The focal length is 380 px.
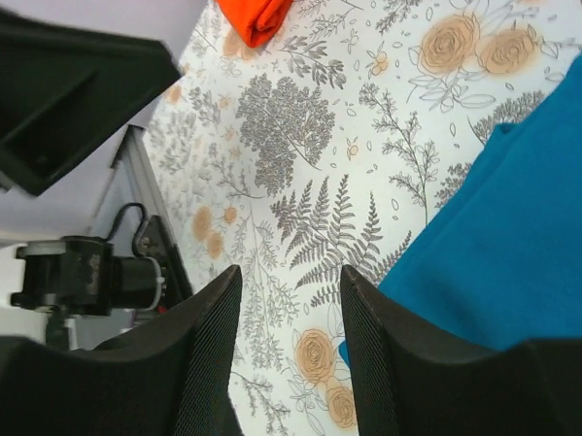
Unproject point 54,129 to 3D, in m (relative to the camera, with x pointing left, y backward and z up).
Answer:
(0.101, -0.163, 0.038)

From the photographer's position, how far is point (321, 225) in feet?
0.998

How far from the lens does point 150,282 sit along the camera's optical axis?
0.445 m

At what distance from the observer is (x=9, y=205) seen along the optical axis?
651 mm

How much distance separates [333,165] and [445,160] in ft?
0.302

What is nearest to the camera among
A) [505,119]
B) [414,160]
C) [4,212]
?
[505,119]

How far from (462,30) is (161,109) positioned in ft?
1.501

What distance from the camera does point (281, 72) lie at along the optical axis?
0.375 meters

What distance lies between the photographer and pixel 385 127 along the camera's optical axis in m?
0.274

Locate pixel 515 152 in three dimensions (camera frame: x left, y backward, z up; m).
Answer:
(-0.111, -0.187, 0.032)

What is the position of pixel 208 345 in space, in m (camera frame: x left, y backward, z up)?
(0.020, -0.092, -0.031)

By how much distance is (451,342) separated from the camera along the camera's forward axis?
0.075 m

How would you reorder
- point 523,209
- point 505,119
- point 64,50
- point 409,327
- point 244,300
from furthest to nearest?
point 244,300 > point 505,119 > point 523,209 > point 64,50 > point 409,327

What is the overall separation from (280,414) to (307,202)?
0.174 meters

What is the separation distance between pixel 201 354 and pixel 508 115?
21.2 centimetres

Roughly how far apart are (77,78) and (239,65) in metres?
0.299

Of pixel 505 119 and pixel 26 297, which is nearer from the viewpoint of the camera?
pixel 505 119

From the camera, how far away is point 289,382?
303mm

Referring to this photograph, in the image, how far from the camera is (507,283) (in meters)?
0.182

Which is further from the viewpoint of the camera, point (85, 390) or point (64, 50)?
point (64, 50)

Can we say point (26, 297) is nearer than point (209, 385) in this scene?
No

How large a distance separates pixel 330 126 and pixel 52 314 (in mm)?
328

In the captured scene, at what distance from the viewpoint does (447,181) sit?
234 millimetres
